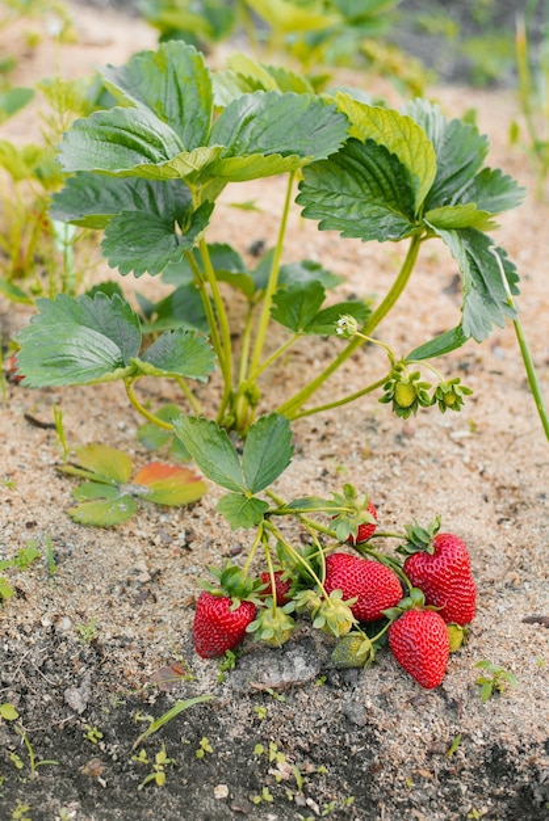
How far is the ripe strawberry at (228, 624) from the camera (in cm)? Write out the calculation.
Endpoints: (207, 591), (207, 659)
Actual size ~ 3.1 cm
Size in the image = 659 - 591 = 68 px
Focal length ~ 1740 px
Distance = focal length * actual size / size in the image = 1740 * 3.1 / 68 = 79.3 cm
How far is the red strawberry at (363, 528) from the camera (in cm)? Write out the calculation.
Endpoints: (373, 504), (352, 544)
Actual size ~ 2.2 cm
Size in the image = sqrt((373 - 352)**2 + (544 - 504)**2) = 45 px
Distance = focal length * actual size / size in the image = 1740 * 2.2 / 45 = 85.1 cm
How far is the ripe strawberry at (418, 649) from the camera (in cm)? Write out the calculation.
Endpoints: (426, 609), (426, 689)
Actual size ~ 3.7 cm
Size in the image = 689 - 609 = 80 px
Distance = focal length * actual size / size in the image = 1740 * 3.7 / 80 = 80.5 cm
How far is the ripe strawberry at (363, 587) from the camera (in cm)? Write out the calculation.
Endpoints: (331, 554), (388, 608)
Actual size ~ 3.7 cm
Size in the image = sqrt((388 - 331)**2 + (608 - 554)**2) = 79 px
Distance = focal length * actual size / size in the image = 1740 * 3.7 / 79 = 81.5 cm
